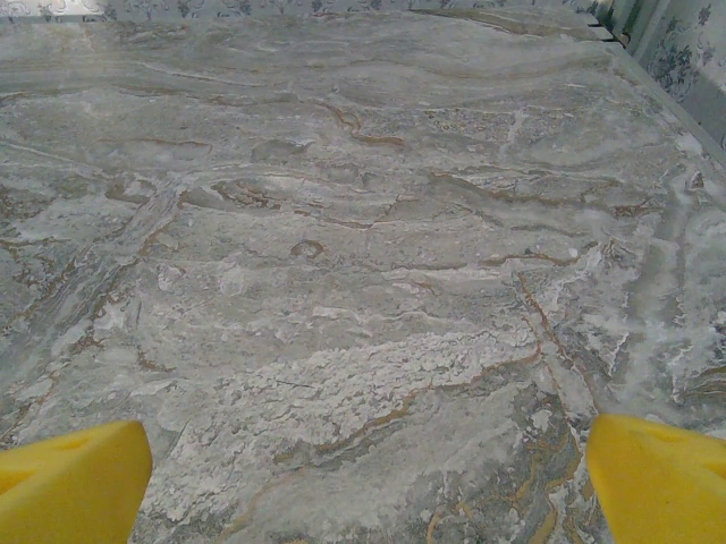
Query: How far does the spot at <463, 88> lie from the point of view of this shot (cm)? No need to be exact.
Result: Looks like 29 cm.
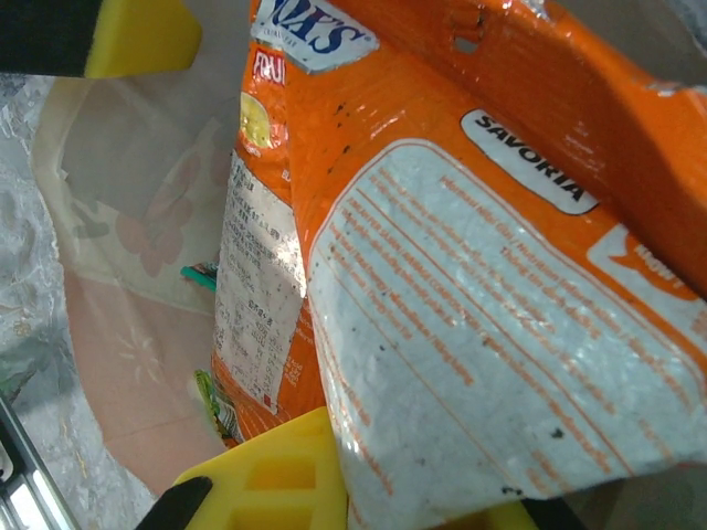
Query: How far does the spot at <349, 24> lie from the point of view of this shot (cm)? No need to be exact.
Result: Looks like 8 cm.
